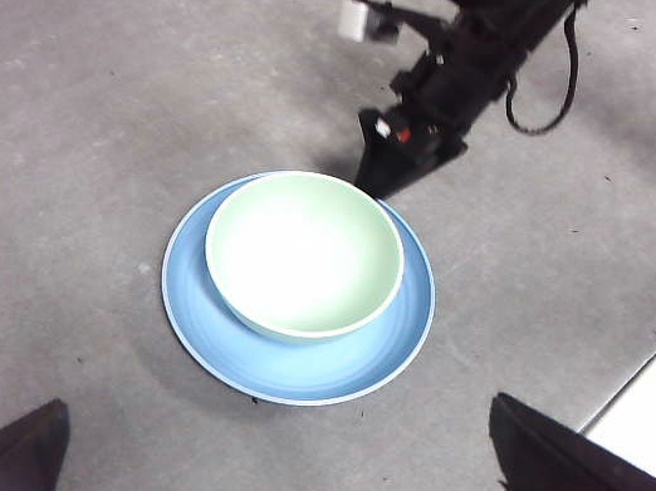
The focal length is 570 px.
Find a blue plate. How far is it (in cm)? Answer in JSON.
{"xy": [338, 369], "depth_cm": 40.2}
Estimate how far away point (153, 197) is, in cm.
47.7
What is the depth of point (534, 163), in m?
0.533
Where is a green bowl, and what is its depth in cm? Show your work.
Pixel: (304, 253)
Endpoints: (225, 300), (383, 210)
Size in the image = √((383 - 225)² + (300 - 210)²) = 182 px
Real size ≈ 13.4 cm
Distance = focal length × real size / size in the image = 570 × 13.4 / 182 = 42.0 cm
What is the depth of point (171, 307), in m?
0.401
